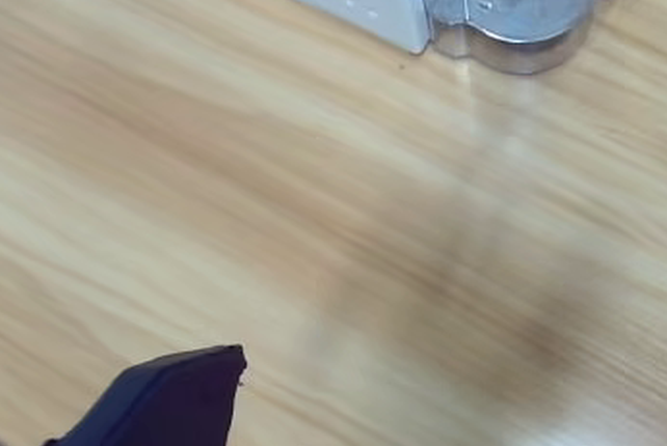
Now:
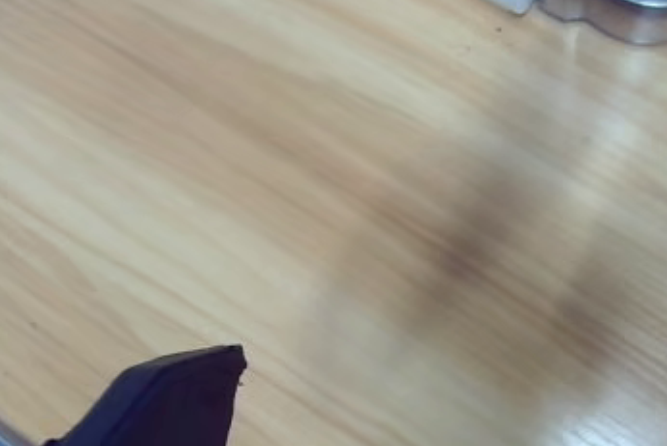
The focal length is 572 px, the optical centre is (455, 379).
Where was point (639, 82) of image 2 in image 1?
[521, 104]
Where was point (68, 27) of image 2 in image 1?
[32, 79]
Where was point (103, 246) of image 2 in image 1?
[66, 264]
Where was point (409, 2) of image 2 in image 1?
[327, 48]
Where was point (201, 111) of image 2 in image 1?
[152, 143]
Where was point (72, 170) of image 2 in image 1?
[37, 200]
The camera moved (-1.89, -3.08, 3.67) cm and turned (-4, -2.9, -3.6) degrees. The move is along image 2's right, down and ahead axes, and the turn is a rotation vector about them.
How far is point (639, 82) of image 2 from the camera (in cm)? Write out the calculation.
Same point in image 1: (521, 104)
Lens distortion: small
With the camera's turn undone = (521, 104) rotated by (4, 2.9, 3.6) degrees = (573, 56)
Disparity in x = 573 - 639 = -66 px
Pixels from centre = 573 - 455 = 118 px
Depth = (focal length · move right - pixels from centre · move ahead) / disparity = (572 · (-1.89) - 118 · 3.67) / (-66) = (-1081.08 - 433.06) / (-66) = -1514.14 / (-66) = 22.9 cm
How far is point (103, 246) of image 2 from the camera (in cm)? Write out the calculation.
Same point in image 1: (66, 264)
Lens distortion: small
With the camera's turn undone = (66, 264) rotated by (4, 2.9, 3.6) degrees = (110, 203)
Disparity in y = 203 - 246 = -43 px
Pixels from centre = 203 - 379 = -176 px
Depth = (focal length · move down - pixels from centre · move ahead) / disparity = (572 · (-3.08) - (-176) · 3.67) / (-43) = (-1761.76 - (-645.92)) / (-43) = -1115.84 / (-43) = 25.9 cm
